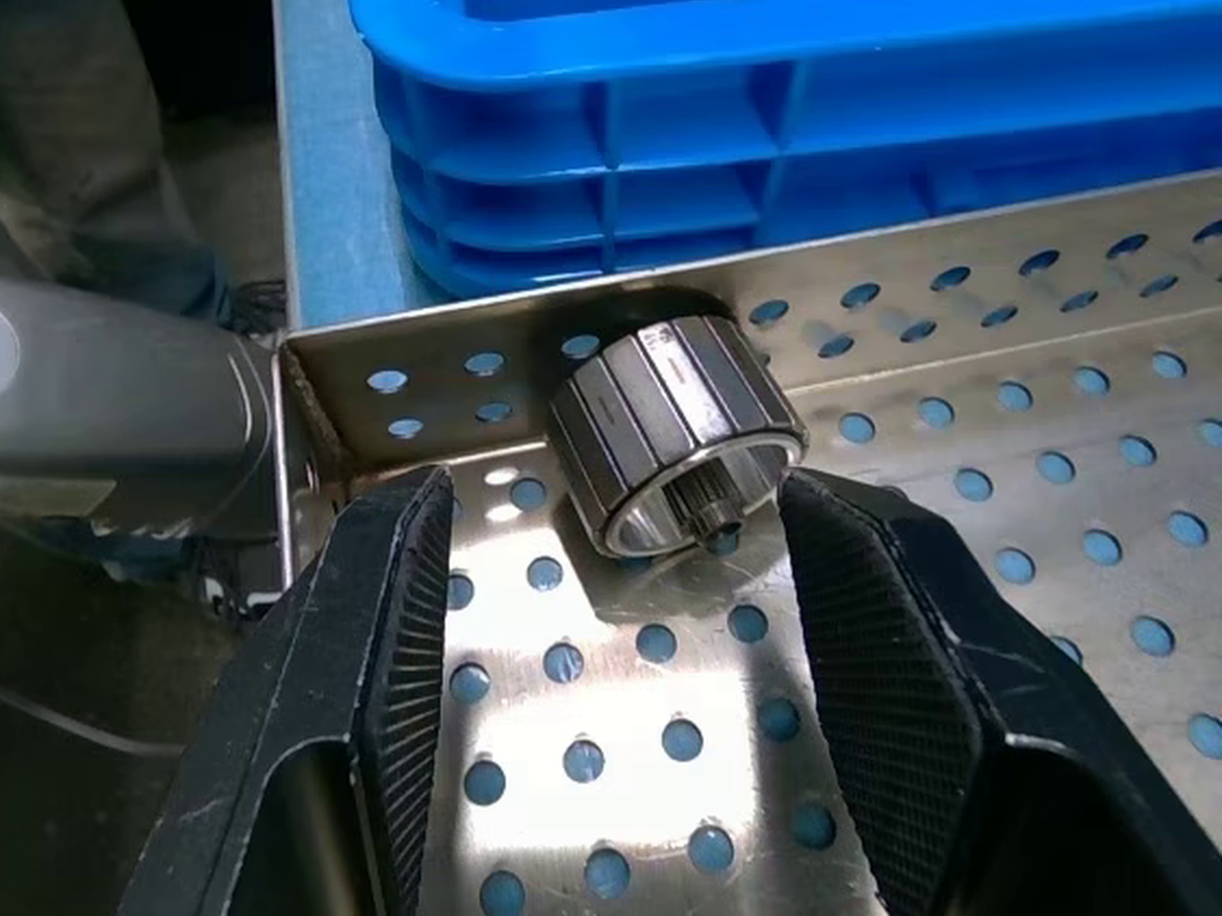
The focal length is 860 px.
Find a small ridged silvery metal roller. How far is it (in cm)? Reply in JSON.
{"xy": [673, 428], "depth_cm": 11.3}
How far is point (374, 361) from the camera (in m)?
0.121
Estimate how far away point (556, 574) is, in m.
0.137
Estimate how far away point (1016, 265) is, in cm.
13.0
